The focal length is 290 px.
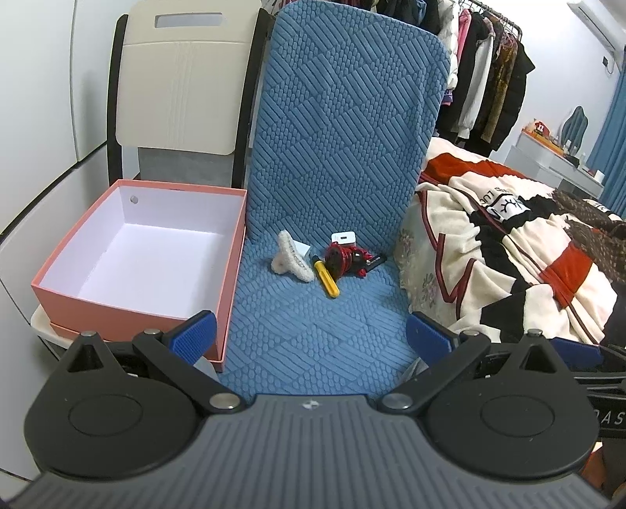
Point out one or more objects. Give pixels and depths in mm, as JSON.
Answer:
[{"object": "empty pink box", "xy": [137, 259], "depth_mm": 537}, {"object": "cream chair", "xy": [176, 78], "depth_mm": 480}, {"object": "blue chair seat", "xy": [313, 325], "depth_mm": 510}, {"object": "clothes rack", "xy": [485, 59], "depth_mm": 1243}, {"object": "black stick", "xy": [376, 261], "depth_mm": 686}]

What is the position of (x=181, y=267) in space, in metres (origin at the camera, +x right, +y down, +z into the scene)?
(-0.262, 0.032, 0.551)

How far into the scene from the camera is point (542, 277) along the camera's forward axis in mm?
429

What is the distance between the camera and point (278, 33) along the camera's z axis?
0.43m

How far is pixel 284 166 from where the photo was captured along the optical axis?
1.928 ft

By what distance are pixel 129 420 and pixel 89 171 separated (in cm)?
85.1

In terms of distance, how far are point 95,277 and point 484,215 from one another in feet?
2.67

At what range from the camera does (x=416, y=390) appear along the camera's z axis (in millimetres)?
65

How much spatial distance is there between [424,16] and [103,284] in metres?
1.77

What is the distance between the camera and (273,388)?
1.308 feet

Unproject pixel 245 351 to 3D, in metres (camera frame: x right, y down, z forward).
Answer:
(-0.106, 0.159, 0.442)

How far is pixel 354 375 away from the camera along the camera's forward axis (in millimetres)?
443

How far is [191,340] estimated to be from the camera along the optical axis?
108 millimetres

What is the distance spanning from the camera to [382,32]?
1.438 ft

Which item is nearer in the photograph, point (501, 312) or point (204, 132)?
point (501, 312)

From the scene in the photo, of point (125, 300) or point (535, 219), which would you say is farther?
point (535, 219)

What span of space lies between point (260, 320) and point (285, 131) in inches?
14.16
